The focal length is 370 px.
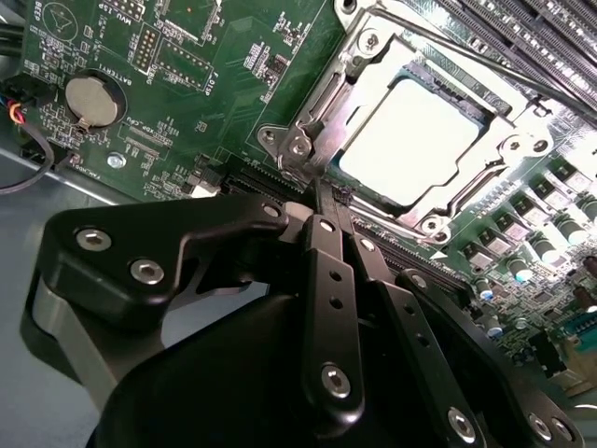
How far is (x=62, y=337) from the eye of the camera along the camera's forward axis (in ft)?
0.233

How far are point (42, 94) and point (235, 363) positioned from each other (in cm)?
13.5

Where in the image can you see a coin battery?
(91,102)

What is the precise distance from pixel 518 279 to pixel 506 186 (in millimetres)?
51

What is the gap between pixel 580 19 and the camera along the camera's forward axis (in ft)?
0.390

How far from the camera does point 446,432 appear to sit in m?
0.062

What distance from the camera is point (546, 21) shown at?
0.120 meters

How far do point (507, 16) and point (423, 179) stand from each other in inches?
2.43

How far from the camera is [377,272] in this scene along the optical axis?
11.1 centimetres

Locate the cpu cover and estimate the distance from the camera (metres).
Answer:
(347,86), 0.132 metres

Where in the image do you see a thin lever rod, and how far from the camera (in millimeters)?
(471, 55), 126 millimeters

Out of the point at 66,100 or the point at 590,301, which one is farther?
the point at 590,301

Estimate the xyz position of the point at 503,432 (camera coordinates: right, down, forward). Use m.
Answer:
(0.045, 0.046, 0.079)

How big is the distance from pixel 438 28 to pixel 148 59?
105 millimetres

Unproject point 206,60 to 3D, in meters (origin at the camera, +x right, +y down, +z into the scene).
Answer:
(-0.034, -0.060, 0.136)

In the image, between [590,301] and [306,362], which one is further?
[590,301]

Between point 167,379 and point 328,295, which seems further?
point 328,295

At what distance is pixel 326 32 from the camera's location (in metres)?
0.128

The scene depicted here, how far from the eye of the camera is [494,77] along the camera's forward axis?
132mm

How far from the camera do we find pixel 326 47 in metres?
0.131
